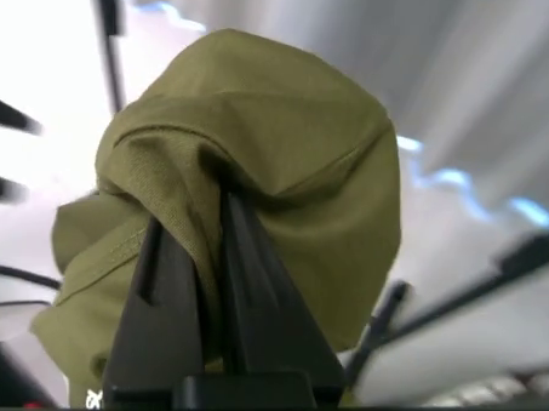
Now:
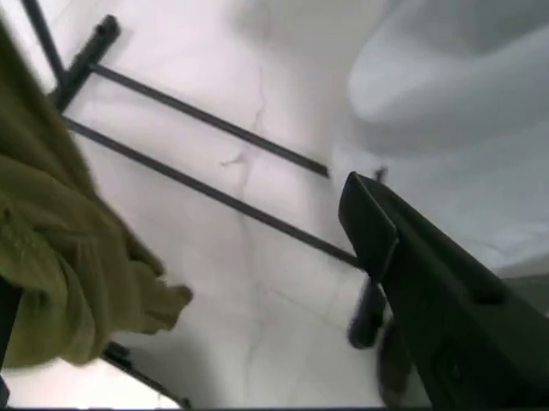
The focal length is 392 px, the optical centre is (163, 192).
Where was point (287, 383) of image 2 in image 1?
out of view
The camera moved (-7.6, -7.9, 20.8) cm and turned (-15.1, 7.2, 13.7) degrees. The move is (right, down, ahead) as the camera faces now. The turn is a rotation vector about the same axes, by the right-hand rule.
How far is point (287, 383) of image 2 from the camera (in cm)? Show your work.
In image 1: out of view, so can't triangulate
Estimated depth ~ 63.7 cm
